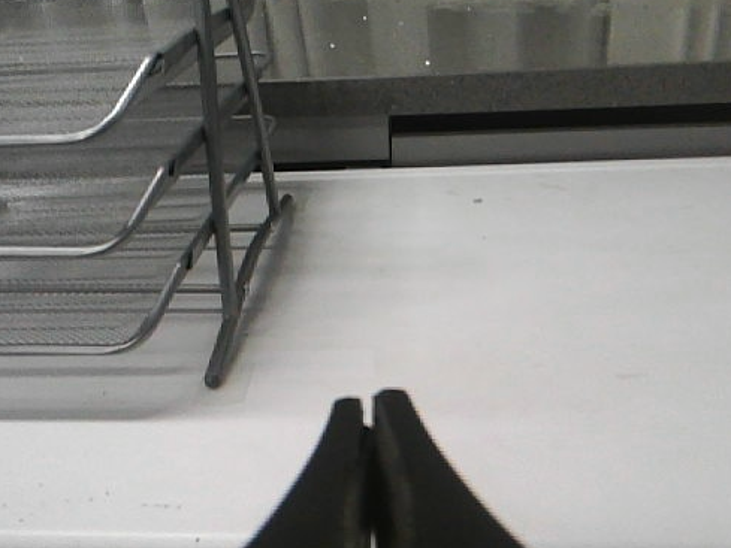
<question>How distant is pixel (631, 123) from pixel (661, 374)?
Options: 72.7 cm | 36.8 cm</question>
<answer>36.8 cm</answer>
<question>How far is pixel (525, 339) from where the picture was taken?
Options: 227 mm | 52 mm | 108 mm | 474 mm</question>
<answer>474 mm</answer>
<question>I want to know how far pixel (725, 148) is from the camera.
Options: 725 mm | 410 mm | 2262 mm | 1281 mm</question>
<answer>725 mm</answer>
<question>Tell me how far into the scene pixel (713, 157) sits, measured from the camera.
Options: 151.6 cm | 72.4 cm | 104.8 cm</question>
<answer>72.4 cm</answer>
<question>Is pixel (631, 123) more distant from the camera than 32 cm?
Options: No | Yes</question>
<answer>Yes</answer>
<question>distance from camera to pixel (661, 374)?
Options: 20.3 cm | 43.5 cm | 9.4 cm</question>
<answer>43.5 cm</answer>
